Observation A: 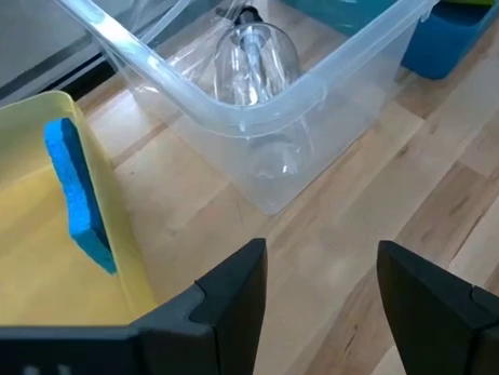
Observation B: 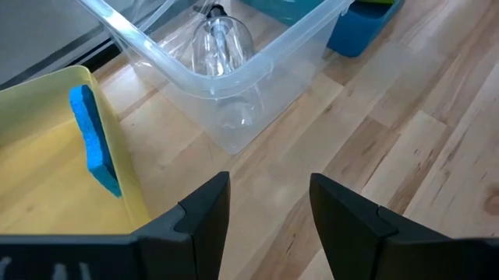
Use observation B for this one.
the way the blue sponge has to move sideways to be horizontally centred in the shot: right.
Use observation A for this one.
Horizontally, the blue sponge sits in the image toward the left.
